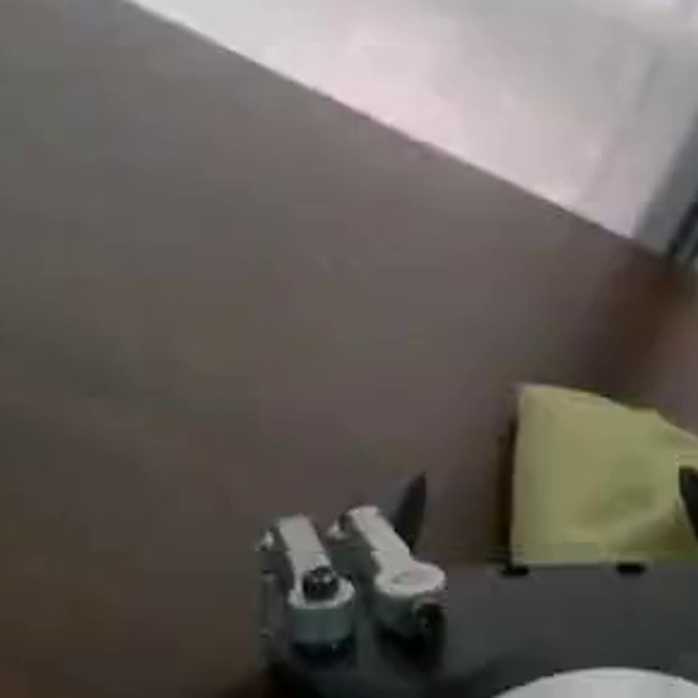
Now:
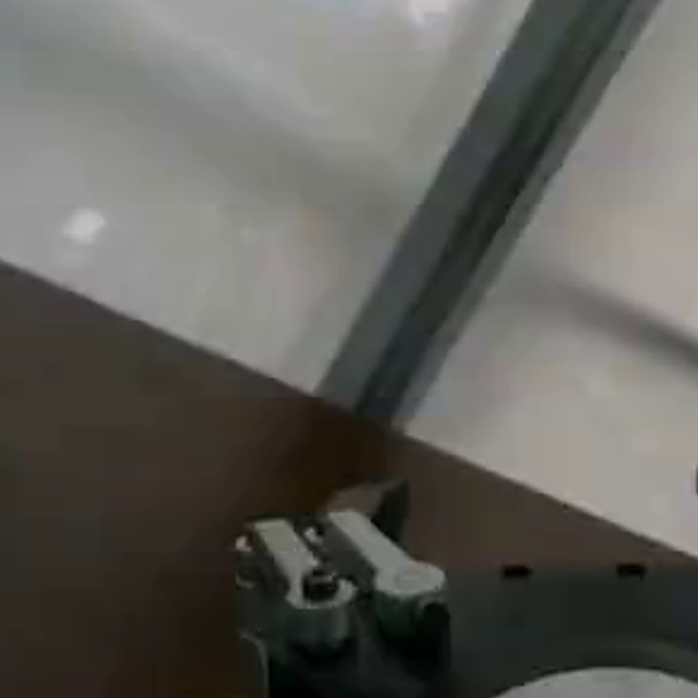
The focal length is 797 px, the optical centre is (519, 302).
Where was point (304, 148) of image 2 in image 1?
[599, 11]
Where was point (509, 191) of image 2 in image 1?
out of view
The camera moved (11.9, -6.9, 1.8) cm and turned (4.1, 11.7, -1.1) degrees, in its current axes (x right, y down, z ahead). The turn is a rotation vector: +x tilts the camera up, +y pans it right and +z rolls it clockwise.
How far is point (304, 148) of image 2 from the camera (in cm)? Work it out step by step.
Match in image 1: (599, 11)
Lens distortion: small
Without the rotation = (599, 11) rotated by (-4.1, -11.7, 1.1) degrees = (441, 74)
Disparity in x = 441 - 304 = 137 px
Pixels from centre = 441 - 519 = -78 px
Depth = (focal length × move right - pixels from centre × move ahead) / disparity = (797 × 11.9 - (-78) × 1.8) / 137 = (9484.3 - (-140.4)) / 137 = 9624.7 / 137 = 70.3 cm
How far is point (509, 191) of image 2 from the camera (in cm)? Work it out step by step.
Match in image 1: out of view, so can't triangulate
Depth ≈ 75.5 cm
